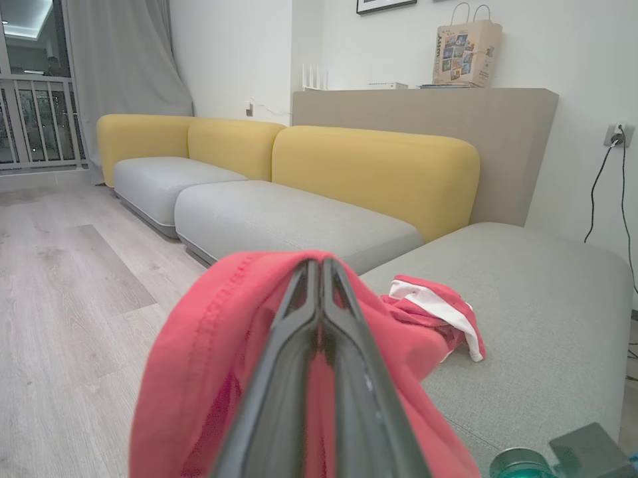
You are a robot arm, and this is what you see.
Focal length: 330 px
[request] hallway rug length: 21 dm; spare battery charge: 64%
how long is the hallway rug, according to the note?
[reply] the hallway rug is 21 dm long.
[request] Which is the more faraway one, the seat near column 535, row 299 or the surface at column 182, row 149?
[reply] The surface at column 182, row 149.
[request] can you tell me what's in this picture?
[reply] a dark gripper is at a reddish-pink cloth by a grey and yellow sofa, in a room with a light wood-look floor and a paper bag on a ledge.
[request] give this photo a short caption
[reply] gripper and pink cloth by a yellow-and-grey sofa
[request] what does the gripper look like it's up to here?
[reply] handling a reddish-pink cloth
